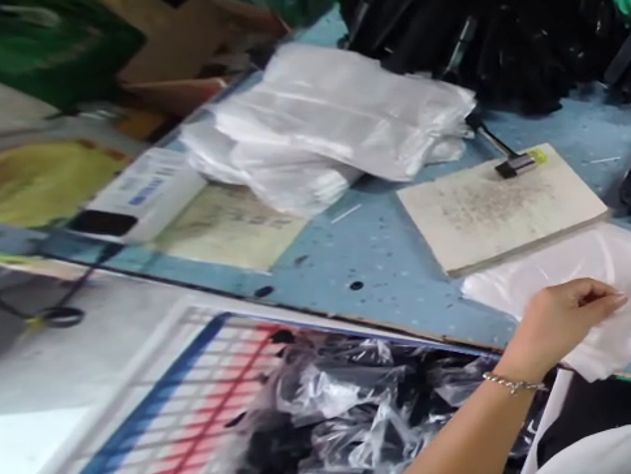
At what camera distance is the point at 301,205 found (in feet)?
2.039

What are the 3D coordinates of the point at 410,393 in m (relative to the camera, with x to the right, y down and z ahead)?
(0.100, 0.343, 0.796)

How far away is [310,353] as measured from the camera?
38.61 inches

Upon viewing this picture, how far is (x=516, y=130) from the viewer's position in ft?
1.838

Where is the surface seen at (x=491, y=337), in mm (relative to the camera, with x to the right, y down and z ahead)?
(126, 135, 439)

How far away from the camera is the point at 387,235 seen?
57.6 cm

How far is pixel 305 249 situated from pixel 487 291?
230 mm

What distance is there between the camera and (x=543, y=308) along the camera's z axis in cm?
34.7

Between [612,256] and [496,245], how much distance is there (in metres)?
0.126

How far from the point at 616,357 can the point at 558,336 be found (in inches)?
3.44

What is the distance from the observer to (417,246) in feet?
1.801

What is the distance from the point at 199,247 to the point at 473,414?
43.7 centimetres

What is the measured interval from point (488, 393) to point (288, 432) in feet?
2.576

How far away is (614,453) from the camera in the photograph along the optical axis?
0.363m

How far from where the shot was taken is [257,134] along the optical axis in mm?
617

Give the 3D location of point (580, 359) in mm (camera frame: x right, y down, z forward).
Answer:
(192, 160, 371)

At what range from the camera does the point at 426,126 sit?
54.5 centimetres
